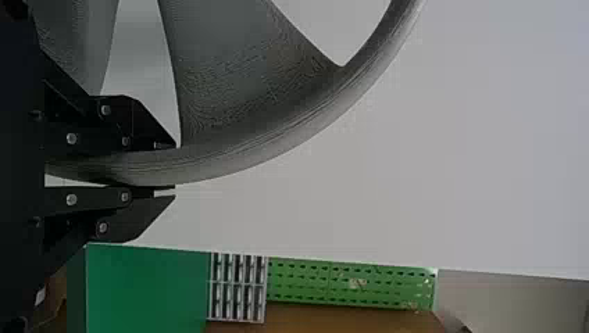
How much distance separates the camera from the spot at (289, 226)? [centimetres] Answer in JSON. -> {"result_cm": 40.4}
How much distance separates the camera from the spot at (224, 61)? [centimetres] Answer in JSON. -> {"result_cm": 14.4}
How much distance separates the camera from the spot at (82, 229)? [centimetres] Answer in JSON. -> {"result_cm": 10.7}
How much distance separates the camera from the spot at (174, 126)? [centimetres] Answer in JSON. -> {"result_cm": 38.6}
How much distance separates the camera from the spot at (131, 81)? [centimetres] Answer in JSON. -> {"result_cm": 37.7}
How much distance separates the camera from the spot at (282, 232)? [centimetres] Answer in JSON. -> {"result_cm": 40.5}
